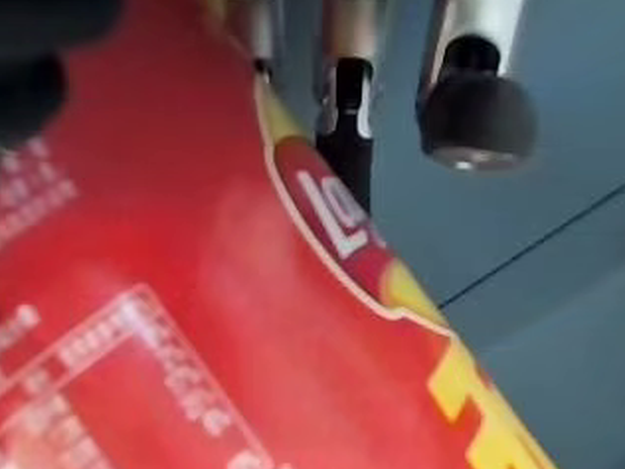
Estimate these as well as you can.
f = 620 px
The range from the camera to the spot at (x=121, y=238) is 8 centimetres.
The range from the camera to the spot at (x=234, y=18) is 12 centimetres.
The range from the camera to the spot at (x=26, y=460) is 8 centimetres.
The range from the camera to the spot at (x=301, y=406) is 8 centimetres.
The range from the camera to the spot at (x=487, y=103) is 12 centimetres.
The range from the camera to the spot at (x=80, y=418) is 8 centimetres.
